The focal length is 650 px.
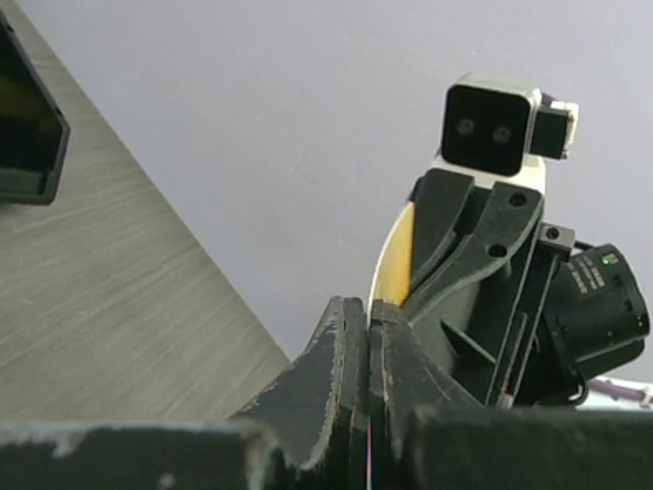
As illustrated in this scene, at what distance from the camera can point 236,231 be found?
0.804 m

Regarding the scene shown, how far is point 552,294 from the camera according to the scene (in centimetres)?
33.4

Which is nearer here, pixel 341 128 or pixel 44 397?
pixel 44 397

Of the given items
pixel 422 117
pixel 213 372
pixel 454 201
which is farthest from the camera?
pixel 422 117

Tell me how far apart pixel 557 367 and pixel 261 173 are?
507mm

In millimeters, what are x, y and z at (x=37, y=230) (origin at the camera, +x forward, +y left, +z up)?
(571, 243, 13)

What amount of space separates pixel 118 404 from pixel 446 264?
370 millimetres

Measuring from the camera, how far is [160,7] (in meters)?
0.775

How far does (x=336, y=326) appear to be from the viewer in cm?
12.2

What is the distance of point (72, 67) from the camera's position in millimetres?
816

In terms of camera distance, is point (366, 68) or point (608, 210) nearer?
point (608, 210)

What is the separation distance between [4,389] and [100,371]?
3.46 inches

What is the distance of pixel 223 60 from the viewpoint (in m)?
0.769

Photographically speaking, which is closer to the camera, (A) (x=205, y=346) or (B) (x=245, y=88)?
(A) (x=205, y=346)

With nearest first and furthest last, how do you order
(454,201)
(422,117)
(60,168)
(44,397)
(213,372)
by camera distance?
(454,201) → (44,397) → (60,168) → (213,372) → (422,117)

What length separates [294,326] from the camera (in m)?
0.814

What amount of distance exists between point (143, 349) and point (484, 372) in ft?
1.330

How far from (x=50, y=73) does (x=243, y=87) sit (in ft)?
0.691

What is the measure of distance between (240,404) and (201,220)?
0.254m

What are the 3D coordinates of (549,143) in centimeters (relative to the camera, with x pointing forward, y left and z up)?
(30.0, -10.5, 4.8)

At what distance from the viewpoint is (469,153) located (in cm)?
31.4

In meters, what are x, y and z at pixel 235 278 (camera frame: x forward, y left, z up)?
(0.817, 0.111, -0.041)

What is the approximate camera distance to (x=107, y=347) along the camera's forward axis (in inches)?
21.70
